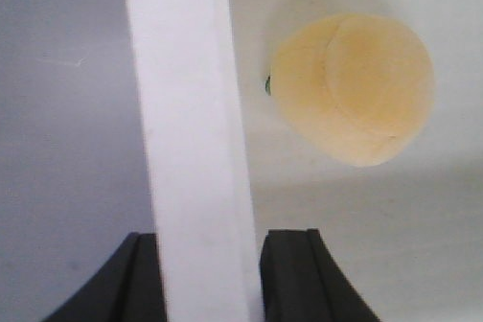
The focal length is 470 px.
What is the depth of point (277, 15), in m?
0.289
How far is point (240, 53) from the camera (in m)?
0.296
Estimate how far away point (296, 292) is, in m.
0.085
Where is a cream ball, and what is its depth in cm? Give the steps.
Location: (354, 89)
Edge pixels: (301, 28), (411, 138)
Apparent size = sqrt((411 - 301)**2 + (138 - 28)**2) = 156 px
Real size ~ 8.2 cm
Distance from the camera = focal length * real size / apparent size = 470 * 8.2 / 156 = 24.7 cm
